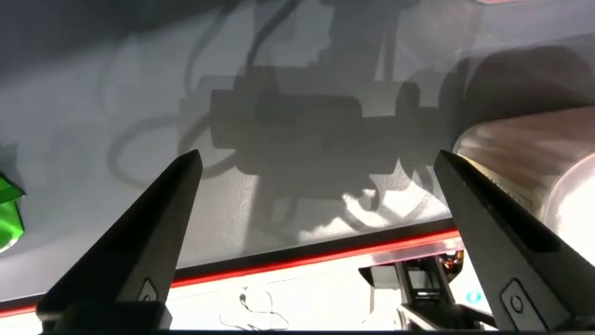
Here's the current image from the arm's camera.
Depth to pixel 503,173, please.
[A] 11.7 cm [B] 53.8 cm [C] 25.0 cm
A
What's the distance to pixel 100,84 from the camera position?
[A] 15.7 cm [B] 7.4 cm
A
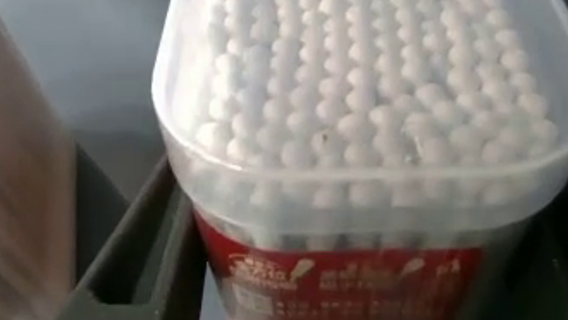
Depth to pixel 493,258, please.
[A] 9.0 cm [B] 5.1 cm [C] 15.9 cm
A
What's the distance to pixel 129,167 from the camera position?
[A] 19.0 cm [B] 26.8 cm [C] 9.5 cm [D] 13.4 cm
A
